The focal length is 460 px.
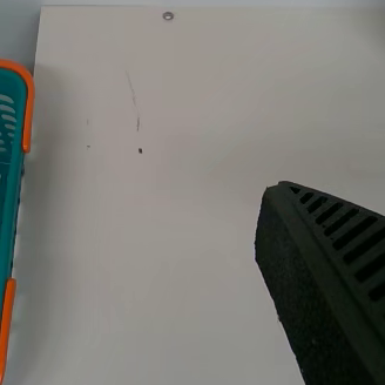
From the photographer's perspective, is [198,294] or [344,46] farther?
[344,46]

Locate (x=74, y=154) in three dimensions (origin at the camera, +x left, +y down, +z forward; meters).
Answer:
(0.129, -0.041, 0.488)

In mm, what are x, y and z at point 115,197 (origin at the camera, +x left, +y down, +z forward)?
(80, 5, 474)

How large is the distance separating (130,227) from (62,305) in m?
0.100

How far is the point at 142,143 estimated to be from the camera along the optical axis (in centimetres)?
50.4

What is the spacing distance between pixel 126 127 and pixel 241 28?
21.2 cm

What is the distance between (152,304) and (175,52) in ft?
1.009

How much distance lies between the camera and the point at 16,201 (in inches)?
15.93

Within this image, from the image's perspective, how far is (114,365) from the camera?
1.346ft

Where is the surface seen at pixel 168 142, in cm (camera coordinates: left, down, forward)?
(2.7, -5.6, 50.9)

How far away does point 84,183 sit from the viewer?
475 mm

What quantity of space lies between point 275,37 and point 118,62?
0.206 meters

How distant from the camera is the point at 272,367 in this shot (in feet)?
1.418

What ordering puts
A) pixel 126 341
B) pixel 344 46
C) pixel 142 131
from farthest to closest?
pixel 344 46 > pixel 142 131 > pixel 126 341

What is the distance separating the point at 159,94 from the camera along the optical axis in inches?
21.05

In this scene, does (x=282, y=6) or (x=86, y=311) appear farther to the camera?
(x=282, y=6)

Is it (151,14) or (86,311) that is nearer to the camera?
(86,311)

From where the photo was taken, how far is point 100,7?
1.901ft

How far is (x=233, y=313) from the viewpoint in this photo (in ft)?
1.459

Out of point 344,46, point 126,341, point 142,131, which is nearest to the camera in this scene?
point 126,341

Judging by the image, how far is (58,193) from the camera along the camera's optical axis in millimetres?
467

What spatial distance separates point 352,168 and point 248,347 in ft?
0.746

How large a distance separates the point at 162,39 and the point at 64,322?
1.172 feet
